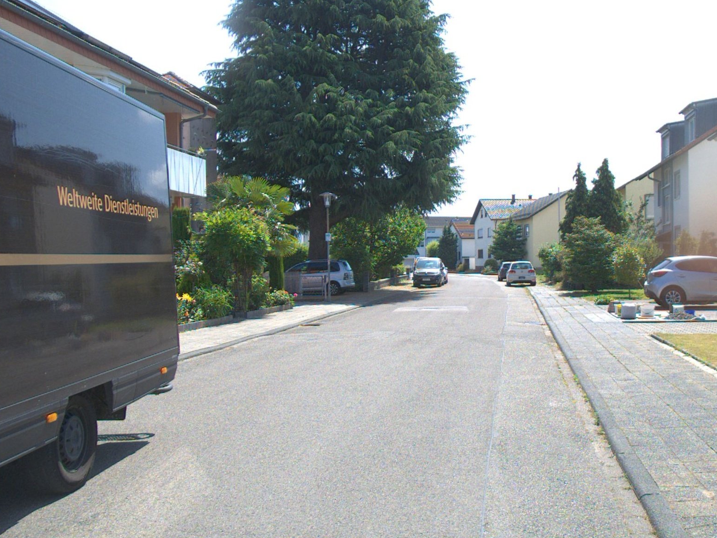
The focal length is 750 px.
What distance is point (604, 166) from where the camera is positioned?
163ft

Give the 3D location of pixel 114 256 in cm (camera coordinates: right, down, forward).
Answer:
(-182, -9, 568)

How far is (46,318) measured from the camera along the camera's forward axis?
464 centimetres

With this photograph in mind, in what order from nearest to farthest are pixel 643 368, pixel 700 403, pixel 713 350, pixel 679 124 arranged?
1. pixel 700 403
2. pixel 643 368
3. pixel 713 350
4. pixel 679 124

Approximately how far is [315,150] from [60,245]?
27.8 meters

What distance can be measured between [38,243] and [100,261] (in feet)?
2.39

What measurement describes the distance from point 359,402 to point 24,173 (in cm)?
462

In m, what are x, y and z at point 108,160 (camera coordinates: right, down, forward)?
(-1.89, -0.78, 5.75)

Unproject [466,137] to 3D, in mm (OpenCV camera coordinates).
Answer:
(5530, -6400, 38067)

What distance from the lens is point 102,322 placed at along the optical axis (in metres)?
5.37

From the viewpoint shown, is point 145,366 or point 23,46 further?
point 145,366

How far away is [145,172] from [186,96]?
19456 mm

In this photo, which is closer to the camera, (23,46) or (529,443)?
(23,46)

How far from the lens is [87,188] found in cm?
521

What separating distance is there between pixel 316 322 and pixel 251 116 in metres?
15.0

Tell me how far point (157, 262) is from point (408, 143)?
2661 centimetres

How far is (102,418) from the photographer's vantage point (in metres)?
5.72

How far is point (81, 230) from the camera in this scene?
5.22 meters

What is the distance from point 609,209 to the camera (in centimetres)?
4901

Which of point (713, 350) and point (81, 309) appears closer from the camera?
point (81, 309)

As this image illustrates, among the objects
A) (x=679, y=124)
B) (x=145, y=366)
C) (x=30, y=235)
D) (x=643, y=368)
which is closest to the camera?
(x=30, y=235)

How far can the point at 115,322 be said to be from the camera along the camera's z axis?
5608mm

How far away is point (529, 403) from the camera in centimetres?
817
